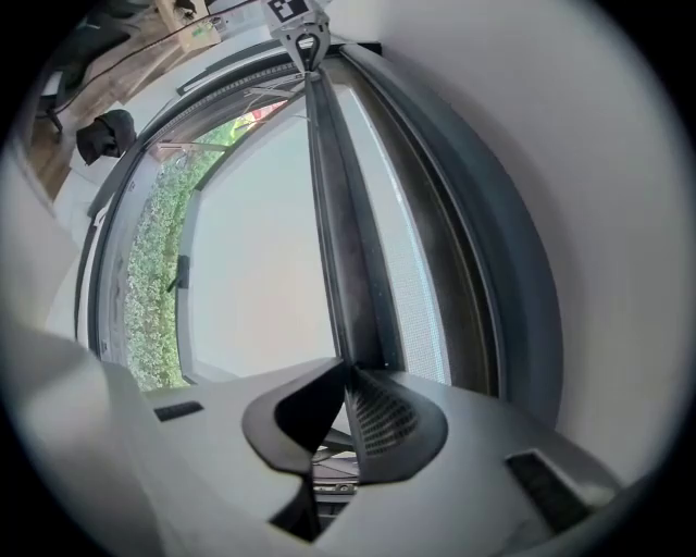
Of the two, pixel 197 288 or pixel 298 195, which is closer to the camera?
pixel 298 195

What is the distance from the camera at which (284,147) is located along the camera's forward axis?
0.364m

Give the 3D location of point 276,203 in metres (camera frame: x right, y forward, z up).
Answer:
(-0.158, 0.329, 0.157)

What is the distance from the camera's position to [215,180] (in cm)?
51.9

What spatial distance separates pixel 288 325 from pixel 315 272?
0.338ft

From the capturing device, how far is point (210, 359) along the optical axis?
357mm

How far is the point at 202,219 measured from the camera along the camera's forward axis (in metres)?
0.500

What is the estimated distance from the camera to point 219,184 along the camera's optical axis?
49.3 cm

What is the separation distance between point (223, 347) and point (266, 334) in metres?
0.187

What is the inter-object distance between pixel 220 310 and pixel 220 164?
1.872 feet

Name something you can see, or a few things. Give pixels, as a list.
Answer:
- mesh (419, 272)

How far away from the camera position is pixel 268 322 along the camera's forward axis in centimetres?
28.1

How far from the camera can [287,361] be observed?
0.254m

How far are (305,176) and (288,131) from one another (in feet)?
0.805

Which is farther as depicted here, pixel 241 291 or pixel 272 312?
pixel 241 291

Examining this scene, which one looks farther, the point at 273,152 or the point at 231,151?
the point at 231,151

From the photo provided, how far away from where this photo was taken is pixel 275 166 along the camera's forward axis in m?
0.360

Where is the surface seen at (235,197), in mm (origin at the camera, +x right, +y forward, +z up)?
(-342, 412, 235)
